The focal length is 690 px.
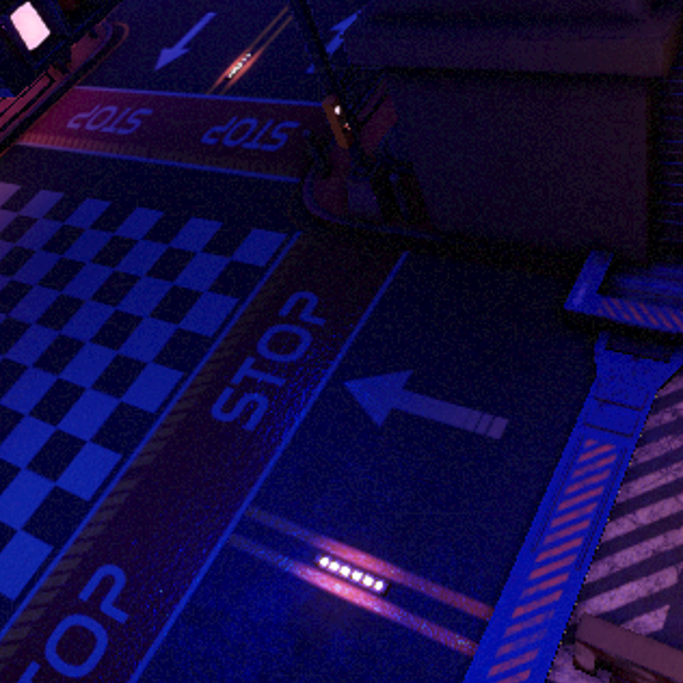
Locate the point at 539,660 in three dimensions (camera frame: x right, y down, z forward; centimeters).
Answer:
(237, 382, 772)

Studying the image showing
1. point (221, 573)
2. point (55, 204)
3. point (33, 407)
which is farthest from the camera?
point (55, 204)

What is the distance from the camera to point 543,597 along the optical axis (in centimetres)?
816

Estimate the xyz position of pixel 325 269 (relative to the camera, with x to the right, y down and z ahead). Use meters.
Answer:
(-0.23, -1.32, 13.59)

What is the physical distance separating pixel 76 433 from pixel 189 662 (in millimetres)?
5273

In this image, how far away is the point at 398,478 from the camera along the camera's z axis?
10.1m

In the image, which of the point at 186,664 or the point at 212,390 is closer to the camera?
the point at 186,664

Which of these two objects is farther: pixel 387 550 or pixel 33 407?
pixel 33 407

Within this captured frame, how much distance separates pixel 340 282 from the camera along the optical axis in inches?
520

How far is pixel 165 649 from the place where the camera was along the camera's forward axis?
968cm

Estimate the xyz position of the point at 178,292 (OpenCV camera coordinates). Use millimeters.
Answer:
(-3222, -897, 14674)

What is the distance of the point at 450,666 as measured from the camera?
8124mm

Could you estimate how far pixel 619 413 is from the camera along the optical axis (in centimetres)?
938

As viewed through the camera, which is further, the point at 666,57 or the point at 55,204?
the point at 55,204

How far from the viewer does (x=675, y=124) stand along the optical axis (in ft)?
29.5

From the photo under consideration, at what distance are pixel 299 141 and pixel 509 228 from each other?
680cm

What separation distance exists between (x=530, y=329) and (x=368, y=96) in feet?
26.7

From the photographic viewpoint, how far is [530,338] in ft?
35.6

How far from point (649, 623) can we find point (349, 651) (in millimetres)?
3782

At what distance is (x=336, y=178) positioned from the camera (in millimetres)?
14975

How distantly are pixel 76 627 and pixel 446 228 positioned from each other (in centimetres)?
883

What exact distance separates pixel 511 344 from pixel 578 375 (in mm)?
1243

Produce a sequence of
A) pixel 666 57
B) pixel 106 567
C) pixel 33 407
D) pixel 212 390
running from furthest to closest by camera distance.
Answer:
pixel 33 407
pixel 212 390
pixel 106 567
pixel 666 57
